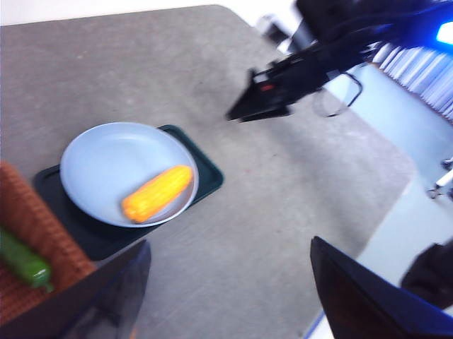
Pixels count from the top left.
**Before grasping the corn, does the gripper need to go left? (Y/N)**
Y.

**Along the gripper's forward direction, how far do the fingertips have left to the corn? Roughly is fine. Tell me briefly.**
The along-axis distance from the fingertips to the corn works out to 35 centimetres.

